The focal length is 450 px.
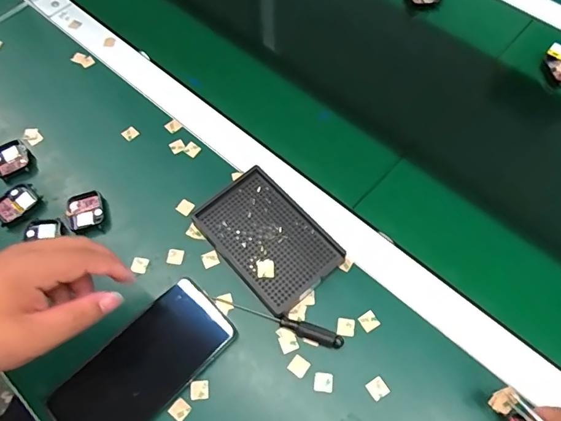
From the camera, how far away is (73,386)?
0.390 metres

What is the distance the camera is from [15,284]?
0.311 meters

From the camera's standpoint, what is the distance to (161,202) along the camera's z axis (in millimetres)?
490

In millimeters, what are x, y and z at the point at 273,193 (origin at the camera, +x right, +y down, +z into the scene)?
(-7, -18, 472)

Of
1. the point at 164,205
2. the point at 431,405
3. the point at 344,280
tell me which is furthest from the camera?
the point at 164,205

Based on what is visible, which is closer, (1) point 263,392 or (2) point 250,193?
(1) point 263,392

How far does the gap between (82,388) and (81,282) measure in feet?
0.326

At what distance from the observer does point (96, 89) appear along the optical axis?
0.565 meters

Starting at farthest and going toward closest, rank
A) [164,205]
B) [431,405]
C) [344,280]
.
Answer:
[164,205] → [344,280] → [431,405]

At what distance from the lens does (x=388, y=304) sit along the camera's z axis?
0.426 meters

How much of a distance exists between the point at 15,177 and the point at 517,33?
655 mm

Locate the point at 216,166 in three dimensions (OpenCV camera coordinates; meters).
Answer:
(-0.072, -0.050, 0.502)

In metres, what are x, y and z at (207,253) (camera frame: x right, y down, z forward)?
(-0.075, 0.044, 0.456)

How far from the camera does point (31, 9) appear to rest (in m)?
0.622

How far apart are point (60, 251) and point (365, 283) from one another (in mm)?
272

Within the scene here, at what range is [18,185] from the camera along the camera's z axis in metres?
0.489

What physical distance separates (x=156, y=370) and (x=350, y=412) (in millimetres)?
179

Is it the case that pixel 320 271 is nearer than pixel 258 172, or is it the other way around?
pixel 320 271

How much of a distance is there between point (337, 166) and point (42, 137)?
0.351 meters

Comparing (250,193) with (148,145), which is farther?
(148,145)

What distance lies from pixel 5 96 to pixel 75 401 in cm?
40.8

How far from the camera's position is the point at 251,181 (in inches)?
18.67

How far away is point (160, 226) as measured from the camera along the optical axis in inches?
18.63
